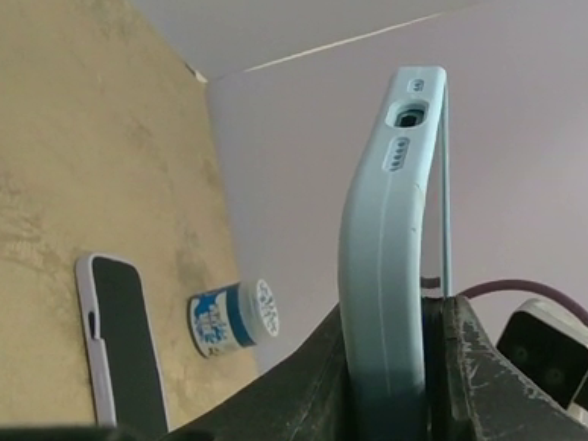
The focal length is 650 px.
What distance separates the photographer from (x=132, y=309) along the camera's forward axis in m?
0.538

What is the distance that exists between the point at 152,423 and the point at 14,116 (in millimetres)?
235

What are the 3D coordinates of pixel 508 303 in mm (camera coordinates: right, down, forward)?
(262, 102, 771)

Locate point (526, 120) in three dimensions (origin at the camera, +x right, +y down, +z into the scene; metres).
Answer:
(0.308, -0.133, 0.827)

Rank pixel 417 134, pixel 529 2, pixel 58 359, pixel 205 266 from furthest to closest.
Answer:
pixel 529 2, pixel 205 266, pixel 58 359, pixel 417 134

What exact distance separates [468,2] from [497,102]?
158 millimetres

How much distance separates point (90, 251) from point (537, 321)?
35.8 centimetres

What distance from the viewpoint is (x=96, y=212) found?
55.2cm

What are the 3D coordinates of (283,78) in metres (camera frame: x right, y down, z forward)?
(-0.011, -0.202, 0.948)

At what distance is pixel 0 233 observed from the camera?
43.7cm

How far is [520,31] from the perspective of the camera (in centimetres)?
86.4

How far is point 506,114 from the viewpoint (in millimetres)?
838

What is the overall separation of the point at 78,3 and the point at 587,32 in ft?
2.060

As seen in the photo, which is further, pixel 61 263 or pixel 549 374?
pixel 61 263

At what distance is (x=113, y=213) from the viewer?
582 mm

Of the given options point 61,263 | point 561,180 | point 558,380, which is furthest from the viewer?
point 561,180

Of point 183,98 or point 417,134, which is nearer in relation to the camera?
point 417,134

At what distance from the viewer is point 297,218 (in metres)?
0.884

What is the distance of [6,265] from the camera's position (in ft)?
1.419

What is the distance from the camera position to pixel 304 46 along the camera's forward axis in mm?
930

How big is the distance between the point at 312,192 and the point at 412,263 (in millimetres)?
796

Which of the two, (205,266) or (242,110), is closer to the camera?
(205,266)
